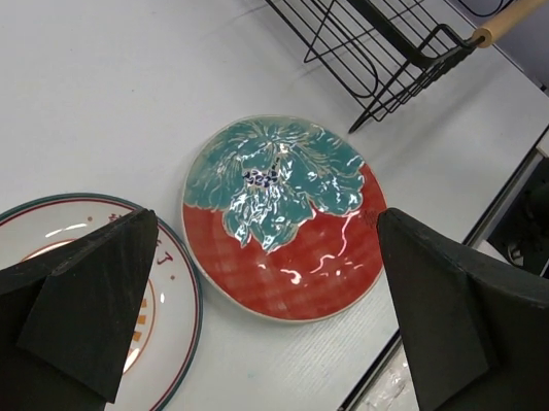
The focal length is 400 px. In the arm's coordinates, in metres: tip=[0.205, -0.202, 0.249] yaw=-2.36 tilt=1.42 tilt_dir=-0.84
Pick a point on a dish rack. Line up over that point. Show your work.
Dish rack: at (368, 3)
Going straight down, the gripper lands at: (202, 315)
Gap right in the picture ≈ 0.111 m
Gap up in the picture ≈ 0.253 m
Picture right, in the arm's axes = (cos(yaw), sin(yaw)) = (cos(-2.36), sin(-2.36)) = (-0.710, -0.704)
Picture up, in the arm's axes = (-sin(yaw), cos(yaw)) = (0.704, -0.710)
Move = gap right * picture right + gap up * picture up = 0.111 * (-0.710, -0.704) + 0.253 * (0.704, -0.710) = (0.099, -0.258) m
Target = tip + move = (0.205, -0.202) + (0.099, -0.258) = (0.304, -0.460) m
Distance to move = sqrt(0.099^2 + (-0.258)^2) = 0.276 m
Lined up already (within 0.02 m)? 0.276 >= 0.02, so no
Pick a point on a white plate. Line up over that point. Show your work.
White plate: at (43, 225)
Going straight down, the gripper lands at: (202, 315)
Gap right in the picture ≈ -0.137 m
Gap up in the picture ≈ 0.065 m
Picture right, in the arm's axes = (cos(yaw), sin(yaw)) = (cos(-2.36), sin(-2.36)) = (-0.710, -0.704)
Picture up, in the arm's axes = (-sin(yaw), cos(yaw)) = (0.704, -0.710)
Move = gap right * picture right + gap up * picture up = -0.137 * (-0.710, -0.704) + 0.065 * (0.704, -0.710) = (0.143, 0.050) m
Target = tip + move = (0.205, -0.202) + (0.143, 0.050) = (0.348, -0.152) m
Distance to move = sqrt(0.143^2 + 0.050^2) = 0.151 m
Lined up already (within 0.02 m)? 0.151 >= 0.02, so no
